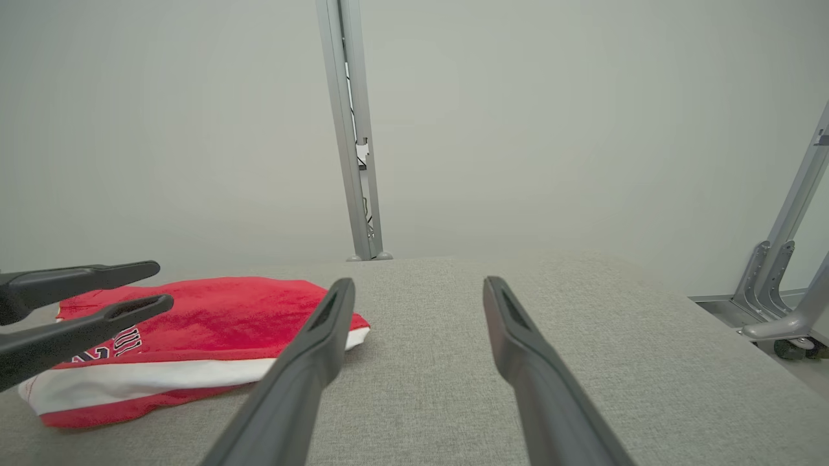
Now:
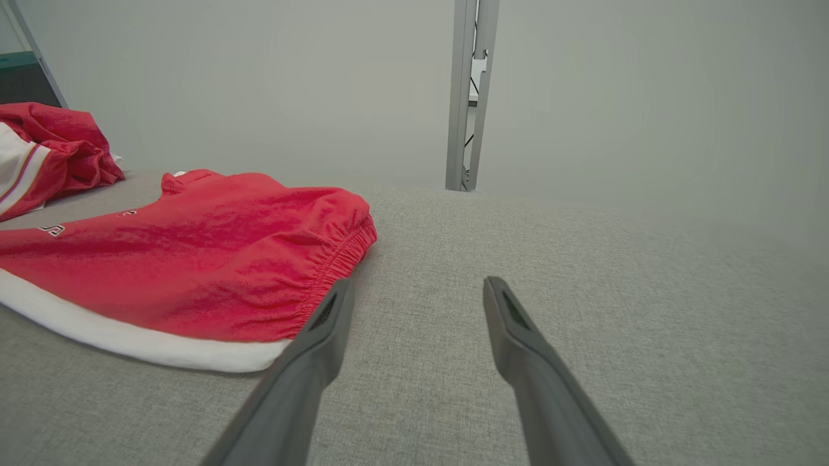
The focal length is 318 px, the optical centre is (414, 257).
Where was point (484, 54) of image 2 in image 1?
[365, 140]
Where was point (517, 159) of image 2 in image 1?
[412, 217]
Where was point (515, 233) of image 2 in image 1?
[391, 292]
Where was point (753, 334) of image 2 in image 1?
[566, 342]
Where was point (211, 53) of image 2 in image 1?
[102, 157]
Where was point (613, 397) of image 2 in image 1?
[449, 420]
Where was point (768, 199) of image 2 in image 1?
[615, 219]
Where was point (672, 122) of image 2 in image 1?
[525, 172]
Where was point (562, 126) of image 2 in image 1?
[442, 186]
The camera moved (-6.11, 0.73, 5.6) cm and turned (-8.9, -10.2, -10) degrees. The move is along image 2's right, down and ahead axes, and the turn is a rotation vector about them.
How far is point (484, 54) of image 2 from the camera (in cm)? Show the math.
In image 1: (365, 140)
Lens distortion: small
With the camera's turn undone = (365, 140) rotated by (8.9, 10.2, 10) degrees = (447, 79)
Parallax in x = 447 − 484 = -37 px
Pixels from centre = 447 − 414 = 33 px
Depth = (focal length × move right − pixels from centre × move ahead) / parallax = (318 × (-6.11) − 33 × 5.6) / (-37) = (-1942.98 − 184.8) / (-37) = -2127.78 / (-37) = 57.5 cm
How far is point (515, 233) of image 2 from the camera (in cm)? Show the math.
In image 1: (391, 292)
Lens distortion: small
With the camera's turn undone = (391, 292) rotated by (8.9, 10.2, 10) degrees = (446, 243)
Parallax in x = 446 − 515 = -69 px
Pixels from centre = 446 − 414 = 32 px
Depth = (focal length × move right − pixels from centre × move ahead) / parallax = (318 × (-6.11) − 32 × 5.6) / (-69) = (-1942.98 − 179.2) / (-69) = -2122.18 / (-69) = 30.8 cm
